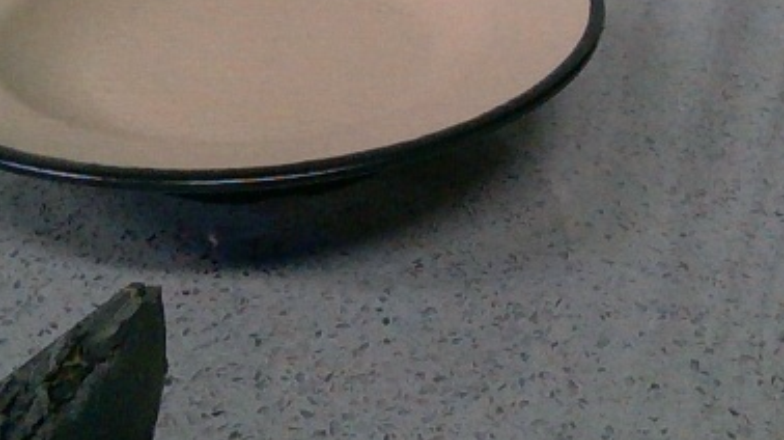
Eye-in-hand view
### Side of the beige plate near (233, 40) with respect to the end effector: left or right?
Left.

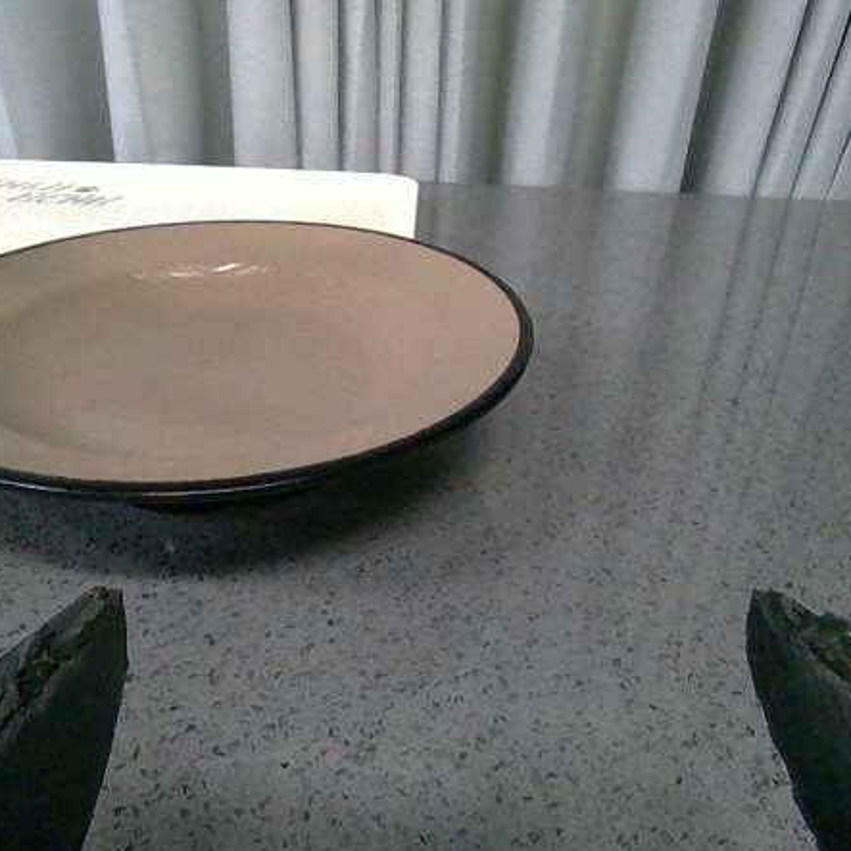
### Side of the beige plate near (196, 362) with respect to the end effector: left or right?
Left.

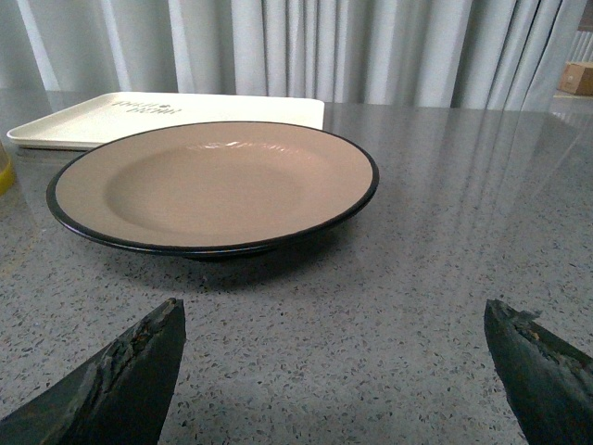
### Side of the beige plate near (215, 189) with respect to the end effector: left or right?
Left.

